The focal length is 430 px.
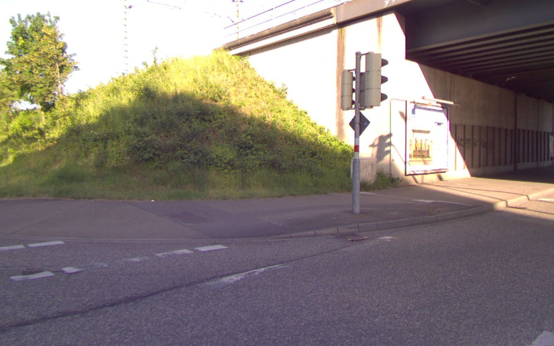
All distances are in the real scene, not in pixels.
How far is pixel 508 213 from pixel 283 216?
5703mm

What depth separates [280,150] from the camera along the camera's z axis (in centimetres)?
1548

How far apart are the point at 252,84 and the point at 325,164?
6672 mm

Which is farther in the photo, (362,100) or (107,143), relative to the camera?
(107,143)

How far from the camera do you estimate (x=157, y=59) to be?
21398 millimetres

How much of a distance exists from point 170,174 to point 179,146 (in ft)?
4.97

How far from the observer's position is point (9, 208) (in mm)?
9748

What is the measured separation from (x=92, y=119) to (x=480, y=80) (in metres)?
19.0

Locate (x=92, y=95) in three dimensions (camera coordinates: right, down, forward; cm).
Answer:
(-1217, -488, 2702)

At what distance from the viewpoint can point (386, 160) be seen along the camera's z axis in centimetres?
1661

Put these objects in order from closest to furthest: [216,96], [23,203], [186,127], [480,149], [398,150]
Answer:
[23,203], [186,127], [398,150], [216,96], [480,149]

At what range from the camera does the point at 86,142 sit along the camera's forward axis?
15.7m

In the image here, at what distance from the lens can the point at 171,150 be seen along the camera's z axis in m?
14.4

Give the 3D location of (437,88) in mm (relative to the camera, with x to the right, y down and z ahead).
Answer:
(6479, -3381, 18835)

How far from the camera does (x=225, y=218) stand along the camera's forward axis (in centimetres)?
912

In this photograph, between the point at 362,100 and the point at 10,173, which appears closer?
the point at 362,100

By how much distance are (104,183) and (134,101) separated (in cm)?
773

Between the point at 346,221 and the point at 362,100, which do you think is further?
the point at 362,100

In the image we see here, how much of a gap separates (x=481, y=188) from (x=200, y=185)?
9.61m

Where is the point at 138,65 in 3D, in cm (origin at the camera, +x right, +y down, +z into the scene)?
(-714, -536, 2147)

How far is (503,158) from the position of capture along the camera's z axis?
25517mm

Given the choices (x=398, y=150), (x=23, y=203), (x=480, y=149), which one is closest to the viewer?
(x=23, y=203)

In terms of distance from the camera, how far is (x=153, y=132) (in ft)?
52.2
